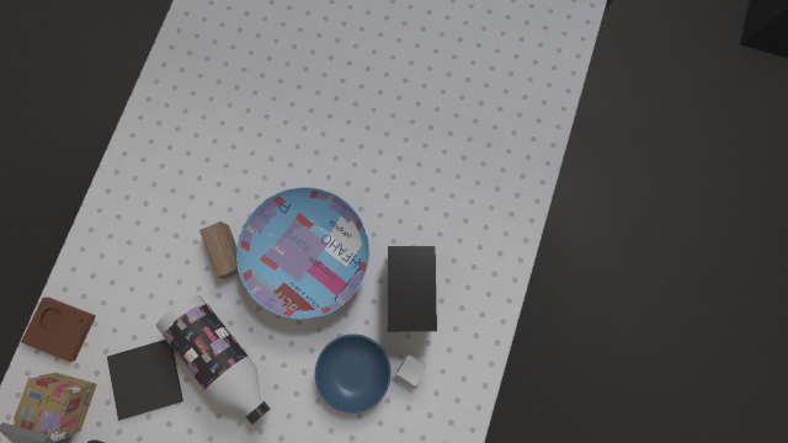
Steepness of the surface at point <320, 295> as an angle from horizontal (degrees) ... 37
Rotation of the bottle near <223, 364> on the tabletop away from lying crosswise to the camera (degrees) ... 49
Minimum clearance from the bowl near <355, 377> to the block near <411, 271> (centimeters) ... 2.3
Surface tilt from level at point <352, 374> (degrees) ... 0
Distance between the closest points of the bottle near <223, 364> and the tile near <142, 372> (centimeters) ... 1.8
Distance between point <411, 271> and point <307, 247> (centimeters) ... 17.4
